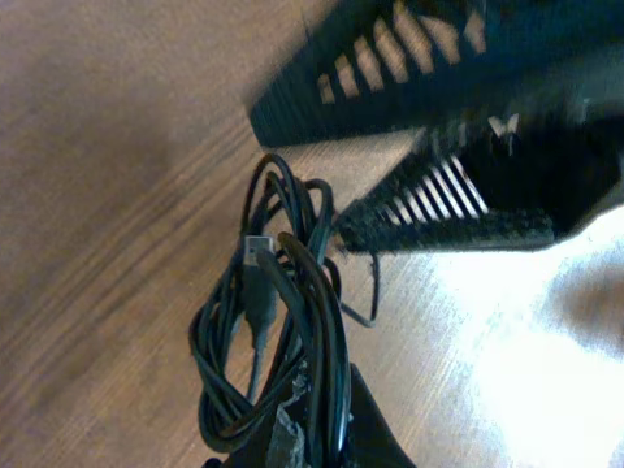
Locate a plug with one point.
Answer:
[259,251]

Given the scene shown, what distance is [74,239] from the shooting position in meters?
0.23

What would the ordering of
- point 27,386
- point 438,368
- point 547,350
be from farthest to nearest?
1. point 547,350
2. point 438,368
3. point 27,386

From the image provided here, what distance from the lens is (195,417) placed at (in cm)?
21.8

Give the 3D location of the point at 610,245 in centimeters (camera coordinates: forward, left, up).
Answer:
(32.3, -23.9, -0.9)

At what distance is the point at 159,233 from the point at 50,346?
0.249ft

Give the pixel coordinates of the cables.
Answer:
(289, 319)

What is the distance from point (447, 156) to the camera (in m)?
0.16

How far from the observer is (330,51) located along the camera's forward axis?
0.09m

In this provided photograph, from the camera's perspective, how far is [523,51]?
0.210 ft

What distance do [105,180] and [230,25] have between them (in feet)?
0.45

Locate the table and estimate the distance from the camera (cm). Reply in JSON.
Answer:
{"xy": [50, 195], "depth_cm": 23.4}

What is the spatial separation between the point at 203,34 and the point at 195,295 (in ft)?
0.58

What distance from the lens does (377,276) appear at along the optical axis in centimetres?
26.6

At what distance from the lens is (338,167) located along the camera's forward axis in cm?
28.2

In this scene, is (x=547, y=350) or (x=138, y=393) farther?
(x=547, y=350)

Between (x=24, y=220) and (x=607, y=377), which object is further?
(x=607, y=377)

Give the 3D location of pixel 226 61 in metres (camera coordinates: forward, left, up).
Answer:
(0.285, 0.056, 0.115)

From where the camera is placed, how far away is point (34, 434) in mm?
201

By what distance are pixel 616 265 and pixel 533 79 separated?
33.0cm
